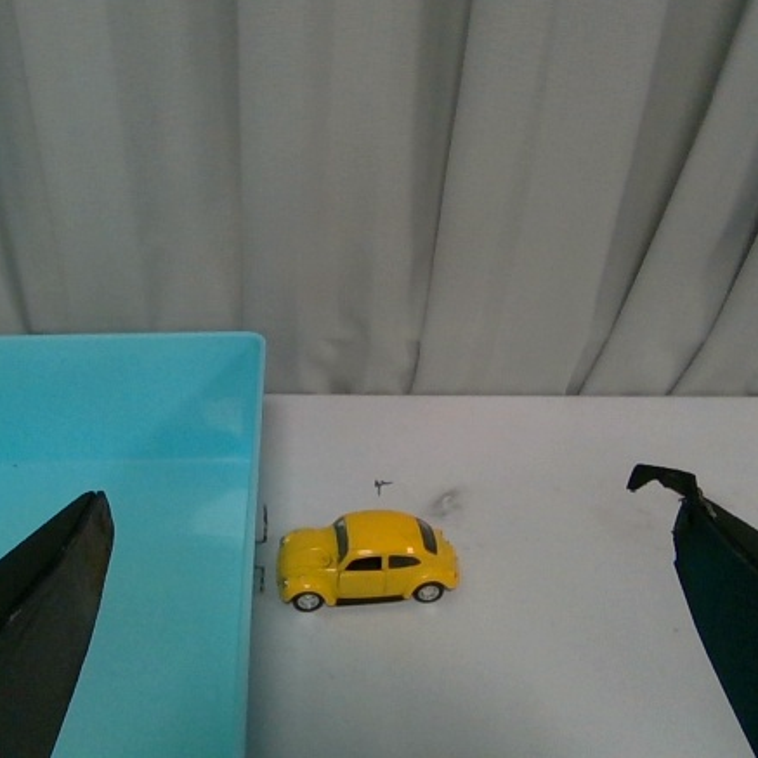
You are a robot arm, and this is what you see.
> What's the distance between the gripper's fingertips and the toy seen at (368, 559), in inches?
The distance separating the toy seen at (368, 559) from the fingertips is 11.7 in.
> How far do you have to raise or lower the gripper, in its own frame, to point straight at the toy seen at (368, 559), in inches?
The up/down move of the end effector in its own frame that lines it up with the toy seen at (368, 559) is 8.7 in down.
